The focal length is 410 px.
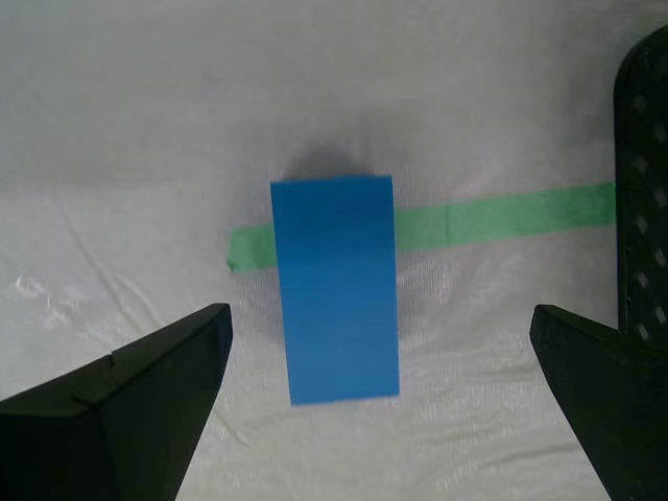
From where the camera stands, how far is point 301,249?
136mm

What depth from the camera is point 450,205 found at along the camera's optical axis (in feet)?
0.576

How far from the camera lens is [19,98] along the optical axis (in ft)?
0.516

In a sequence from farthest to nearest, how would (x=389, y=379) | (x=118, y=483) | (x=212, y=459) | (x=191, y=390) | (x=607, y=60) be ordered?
(x=212, y=459), (x=607, y=60), (x=389, y=379), (x=191, y=390), (x=118, y=483)

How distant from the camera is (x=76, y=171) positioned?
0.537ft

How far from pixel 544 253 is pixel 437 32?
104 mm

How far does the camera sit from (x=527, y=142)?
0.565ft

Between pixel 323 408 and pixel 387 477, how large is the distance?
50 mm

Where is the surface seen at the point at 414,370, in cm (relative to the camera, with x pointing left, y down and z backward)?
(-3.3, 5.4, -19.0)

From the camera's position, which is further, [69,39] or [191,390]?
[69,39]

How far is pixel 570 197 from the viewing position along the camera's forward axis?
179 millimetres

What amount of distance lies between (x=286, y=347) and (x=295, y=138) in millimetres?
83

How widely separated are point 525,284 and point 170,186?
16.0 cm

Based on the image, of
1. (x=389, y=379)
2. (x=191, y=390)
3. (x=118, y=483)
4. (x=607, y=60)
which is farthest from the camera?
(x=607, y=60)

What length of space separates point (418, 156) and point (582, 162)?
0.072 meters

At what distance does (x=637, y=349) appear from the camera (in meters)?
0.077

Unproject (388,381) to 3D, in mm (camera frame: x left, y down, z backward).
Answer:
(-16, 46, -147)

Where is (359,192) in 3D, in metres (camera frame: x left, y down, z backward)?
(-0.005, -0.020, -0.134)

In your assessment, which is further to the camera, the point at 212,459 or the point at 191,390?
the point at 212,459

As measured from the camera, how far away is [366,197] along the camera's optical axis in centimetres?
13.4

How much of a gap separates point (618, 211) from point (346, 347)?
0.135 metres

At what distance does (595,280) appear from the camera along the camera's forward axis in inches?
7.37

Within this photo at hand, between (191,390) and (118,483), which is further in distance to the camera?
(191,390)
